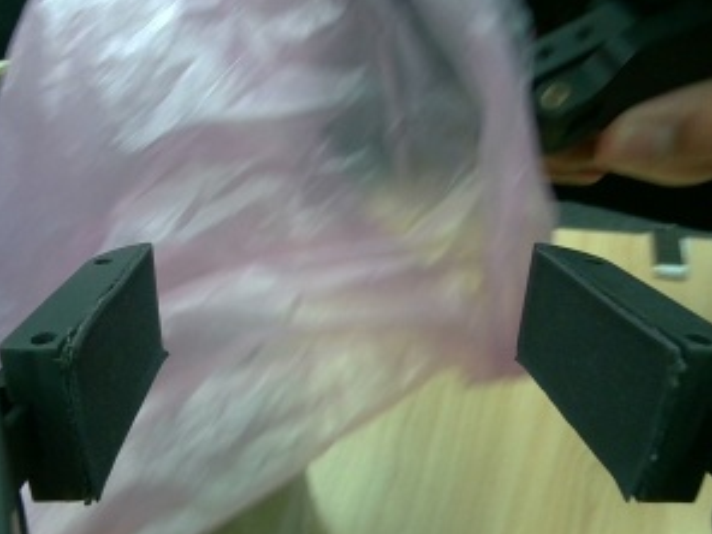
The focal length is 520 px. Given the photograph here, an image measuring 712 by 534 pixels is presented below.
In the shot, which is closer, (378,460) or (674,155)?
(674,155)

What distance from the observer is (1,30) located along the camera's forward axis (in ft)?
5.795

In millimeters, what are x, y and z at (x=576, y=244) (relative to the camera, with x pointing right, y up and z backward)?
(196, 20, -493)

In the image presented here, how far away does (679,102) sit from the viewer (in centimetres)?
15.4

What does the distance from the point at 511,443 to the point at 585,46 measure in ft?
0.896

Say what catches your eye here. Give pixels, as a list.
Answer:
- bag [294,198]

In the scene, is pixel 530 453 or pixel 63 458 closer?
pixel 63 458

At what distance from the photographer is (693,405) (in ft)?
0.239

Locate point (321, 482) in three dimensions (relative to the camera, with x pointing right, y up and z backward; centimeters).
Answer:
(-2.4, -14.5, -35.0)

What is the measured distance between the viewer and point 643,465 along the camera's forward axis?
7.6 cm

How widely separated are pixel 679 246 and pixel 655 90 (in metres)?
0.366

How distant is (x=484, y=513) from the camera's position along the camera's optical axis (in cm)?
32.1

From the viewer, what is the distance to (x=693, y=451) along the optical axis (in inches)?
2.97

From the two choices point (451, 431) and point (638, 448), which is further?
point (451, 431)

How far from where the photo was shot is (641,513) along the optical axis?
309mm

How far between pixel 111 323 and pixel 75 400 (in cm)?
1.4

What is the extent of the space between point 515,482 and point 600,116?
0.253 metres

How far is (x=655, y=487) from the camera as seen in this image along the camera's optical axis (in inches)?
2.99
